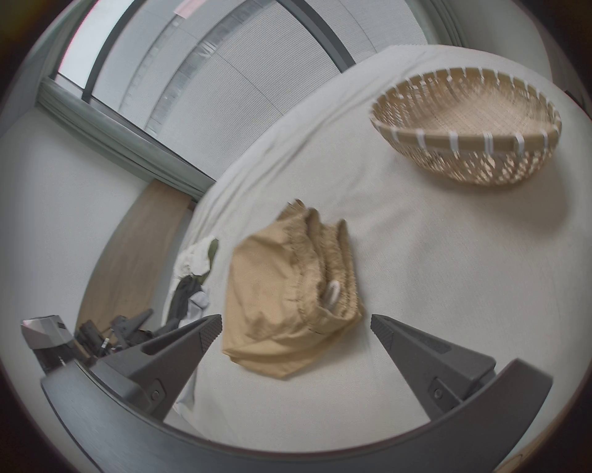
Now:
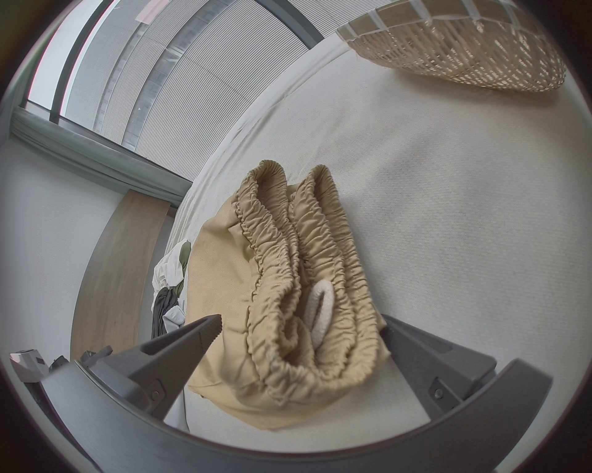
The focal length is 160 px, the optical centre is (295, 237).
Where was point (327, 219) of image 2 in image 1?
[341, 251]
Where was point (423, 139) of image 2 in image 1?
[403, 211]
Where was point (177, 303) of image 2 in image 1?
[201, 290]
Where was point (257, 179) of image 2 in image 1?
[305, 220]
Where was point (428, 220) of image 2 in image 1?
[392, 259]
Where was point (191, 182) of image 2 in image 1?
[213, 180]
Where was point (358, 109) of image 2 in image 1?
[372, 173]
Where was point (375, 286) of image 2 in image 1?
[361, 287]
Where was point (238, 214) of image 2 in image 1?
[290, 239]
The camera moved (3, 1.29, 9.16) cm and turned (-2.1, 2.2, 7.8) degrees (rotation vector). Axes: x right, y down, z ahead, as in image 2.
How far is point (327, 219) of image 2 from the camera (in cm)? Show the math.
In image 1: (341, 251)
Lens distortion: small
Without the rotation = (341, 251) rotated by (2.1, -2.2, -7.8) degrees = (335, 239)
Disparity in y = 239 - 219 = 20 px
Pixels from centre = 239 - 237 = 2 px
Depth = (focal length × move down - pixels from centre × move ahead) / disparity = (160 × 1.29 - 2 × 9.16) / 20 = (206.4 - 18.32) / 20 = 188.08 / 20 = 9.4 cm
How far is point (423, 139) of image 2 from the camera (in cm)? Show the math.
In image 1: (403, 211)
Lens distortion: too large to triangulate
Depth ≈ 7.9 cm
